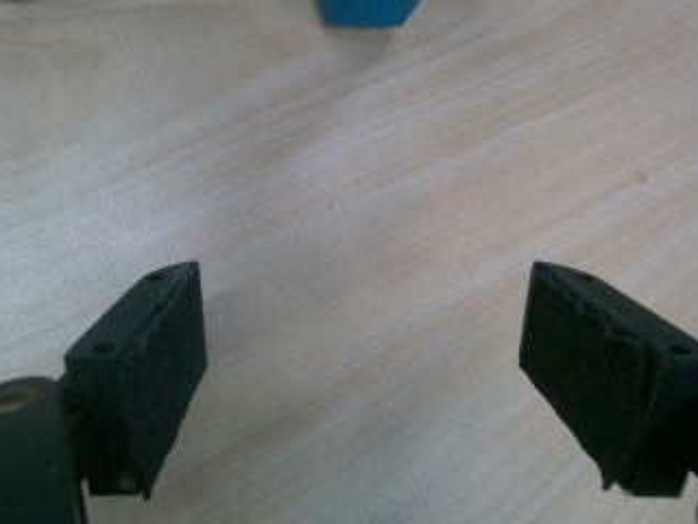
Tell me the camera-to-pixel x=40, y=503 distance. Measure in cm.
4.5 cm
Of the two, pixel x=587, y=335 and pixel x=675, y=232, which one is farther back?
Pixel x=675, y=232
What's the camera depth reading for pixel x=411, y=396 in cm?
13.4 cm
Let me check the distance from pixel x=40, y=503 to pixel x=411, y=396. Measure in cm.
10.2 cm
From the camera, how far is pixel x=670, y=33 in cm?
22.0 cm
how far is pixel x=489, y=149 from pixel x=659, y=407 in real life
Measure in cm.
11.2 cm
